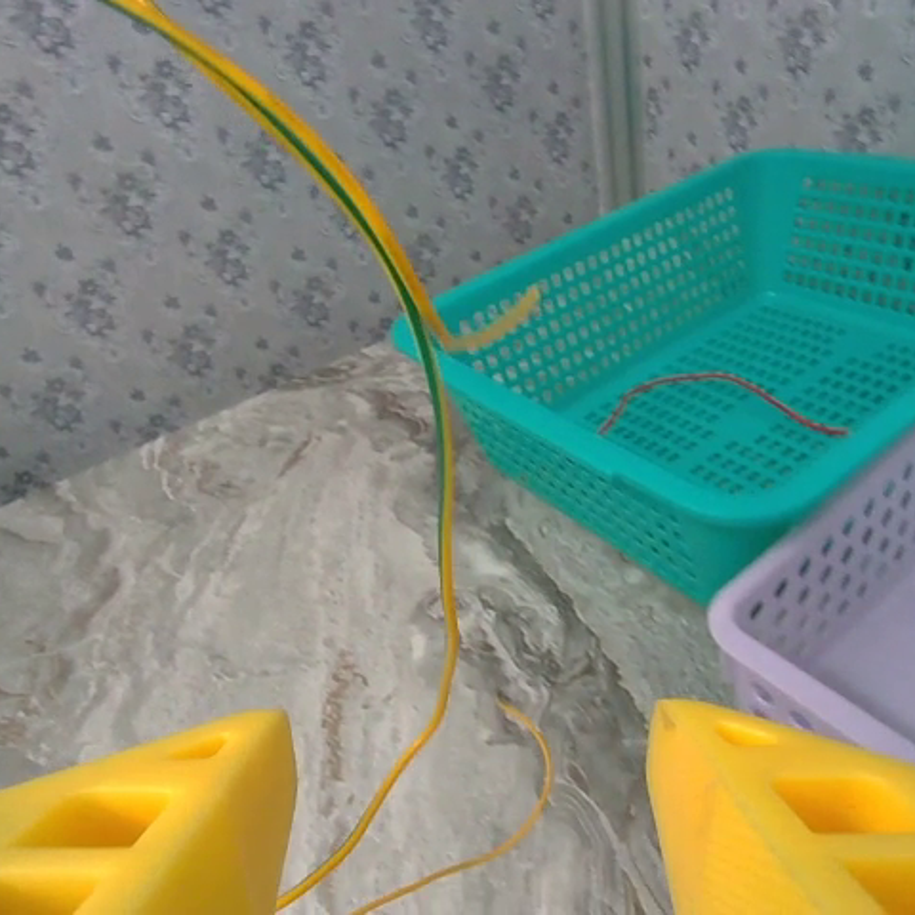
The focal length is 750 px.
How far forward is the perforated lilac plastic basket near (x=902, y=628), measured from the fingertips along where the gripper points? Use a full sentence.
Depth-wise, along the approach, the perforated lilac plastic basket near (x=902, y=628) lies in front of the fingers by 19.2 cm.
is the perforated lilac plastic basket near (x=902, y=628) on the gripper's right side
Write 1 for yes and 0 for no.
1
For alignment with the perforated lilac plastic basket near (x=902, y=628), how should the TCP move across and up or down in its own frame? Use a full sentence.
The in-plane displacement from the gripper axis to the perforated lilac plastic basket near (x=902, y=628) amounts to 19.3 cm to the right and 13.4 cm down.
